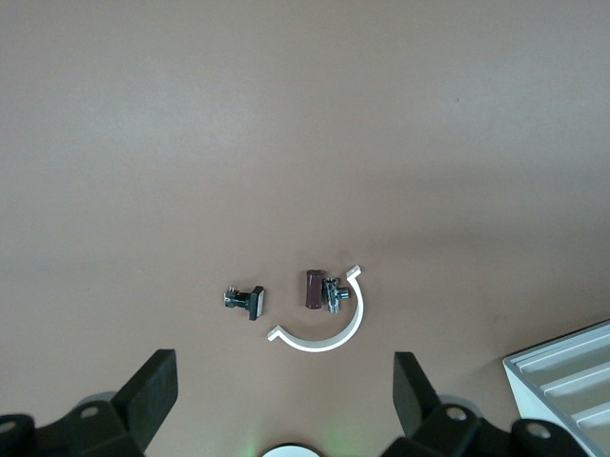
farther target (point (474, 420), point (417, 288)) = point (417, 288)
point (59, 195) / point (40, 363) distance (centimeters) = 31.6
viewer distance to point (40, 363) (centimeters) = 66.4
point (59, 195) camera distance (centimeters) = 59.5
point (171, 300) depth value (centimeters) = 63.8
